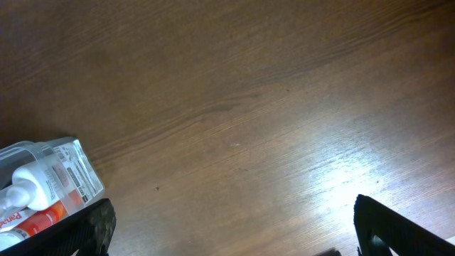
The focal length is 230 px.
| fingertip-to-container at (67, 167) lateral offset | 8.9 inches left. |
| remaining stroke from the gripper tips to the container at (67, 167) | 7.8 inches. |
